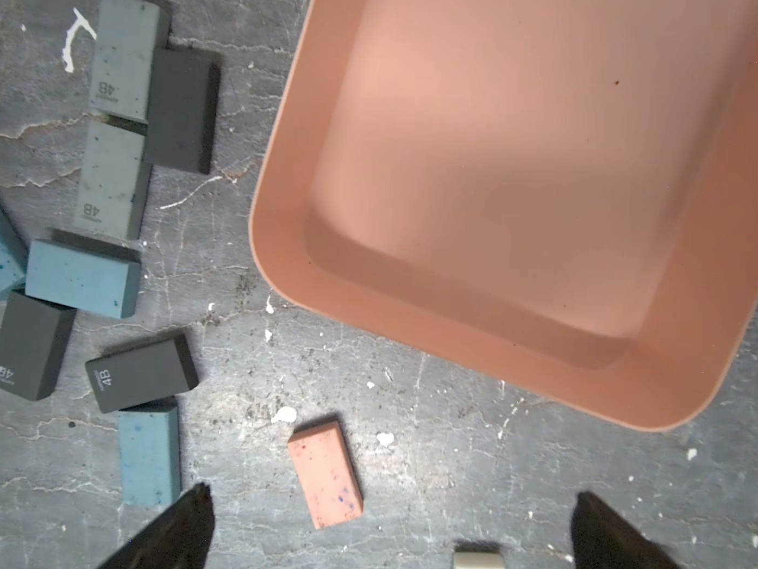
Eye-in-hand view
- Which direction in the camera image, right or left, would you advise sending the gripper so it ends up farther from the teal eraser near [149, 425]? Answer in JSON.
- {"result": "right"}
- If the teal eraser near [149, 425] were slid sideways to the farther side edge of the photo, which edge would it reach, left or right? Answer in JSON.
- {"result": "right"}
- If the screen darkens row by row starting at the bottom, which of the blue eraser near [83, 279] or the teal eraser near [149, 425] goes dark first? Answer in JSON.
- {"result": "the teal eraser"}
